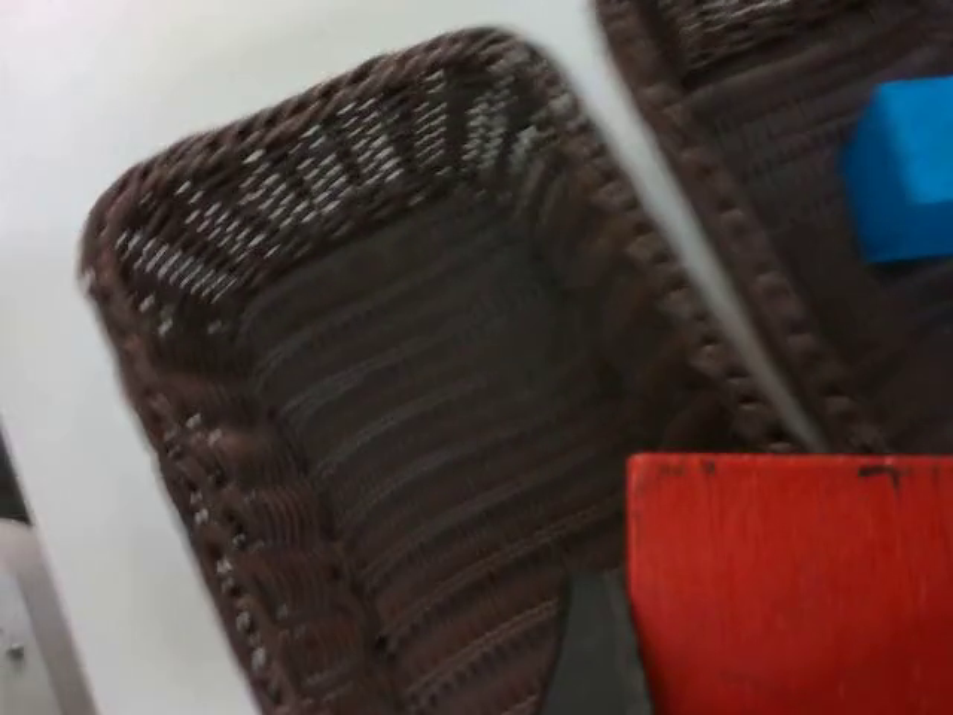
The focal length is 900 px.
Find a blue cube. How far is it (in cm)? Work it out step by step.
Location: (898, 157)
Edges: (897, 82), (897, 259)
Span in pixels = 259 - 82 = 177 px
Physical span ≈ 6.4 cm
Depth = focal length · physical span / span in pixels = 900 · 6.4 / 177 = 32.5 cm
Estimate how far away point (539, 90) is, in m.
0.338
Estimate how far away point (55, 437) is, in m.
0.363
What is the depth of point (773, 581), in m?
0.097
